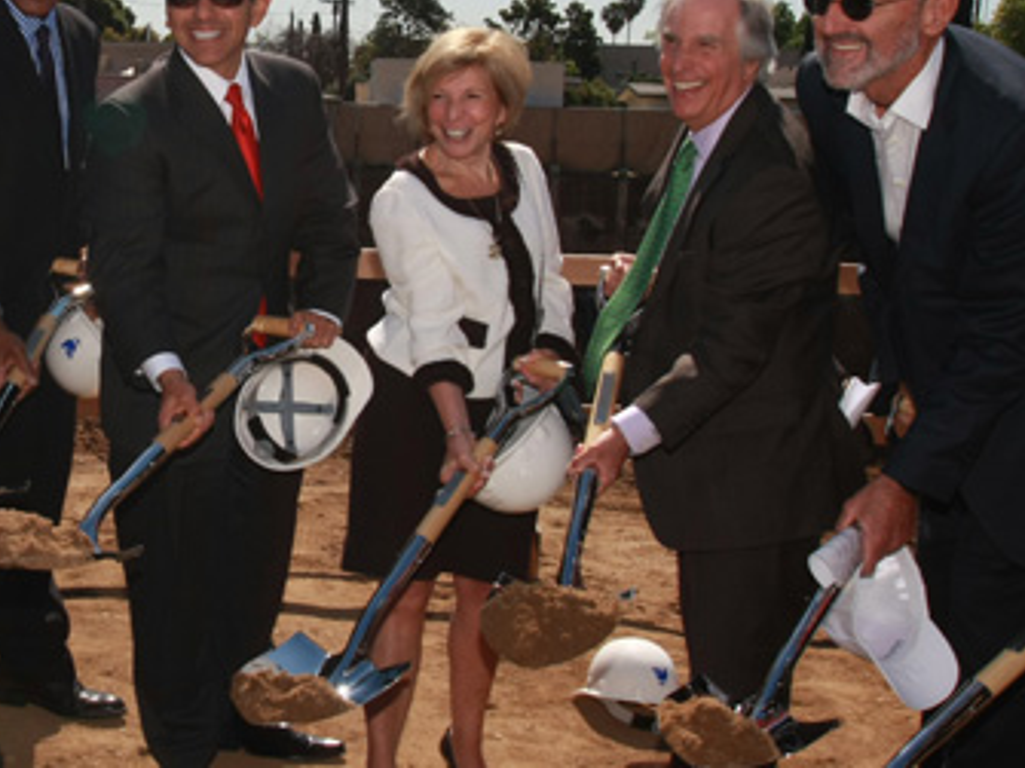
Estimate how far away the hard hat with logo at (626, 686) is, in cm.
466.4
